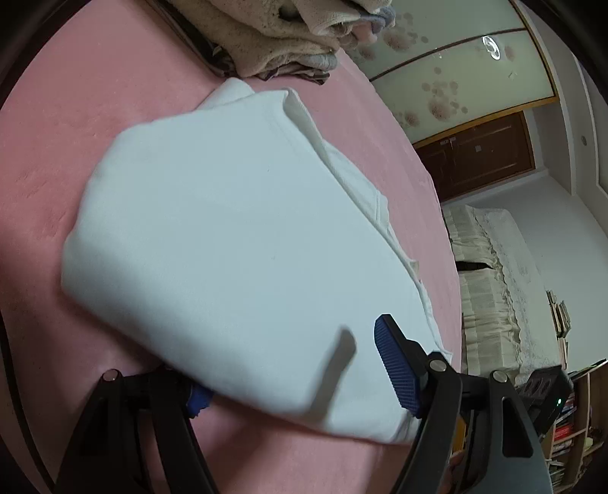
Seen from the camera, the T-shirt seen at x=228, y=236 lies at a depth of 0.094 m.
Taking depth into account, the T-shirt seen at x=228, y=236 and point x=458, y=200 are 3.203 m apart.
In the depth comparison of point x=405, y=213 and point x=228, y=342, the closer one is point x=228, y=342.
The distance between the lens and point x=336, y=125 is 0.276 m.
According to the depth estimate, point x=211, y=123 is 0.102 m from the camera.
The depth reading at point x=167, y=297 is 0.067 m.
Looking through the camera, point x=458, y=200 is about 2.459 m away.
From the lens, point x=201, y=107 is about 0.108 m away.
